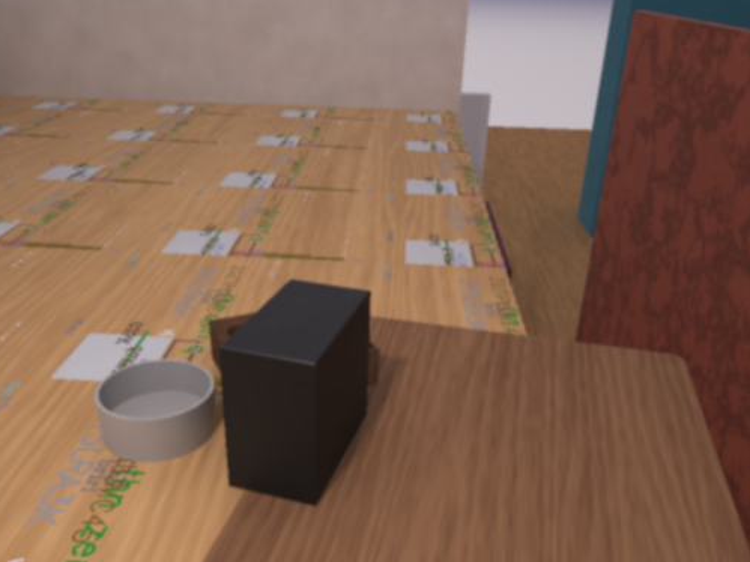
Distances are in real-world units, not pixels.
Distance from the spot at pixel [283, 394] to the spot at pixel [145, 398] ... 6.0 inches
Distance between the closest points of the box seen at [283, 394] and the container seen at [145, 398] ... 1.3 inches
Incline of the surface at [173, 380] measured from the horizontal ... 89 deg
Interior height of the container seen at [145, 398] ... 0.9 inches
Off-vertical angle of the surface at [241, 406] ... 0 deg
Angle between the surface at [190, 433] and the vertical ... 1 deg
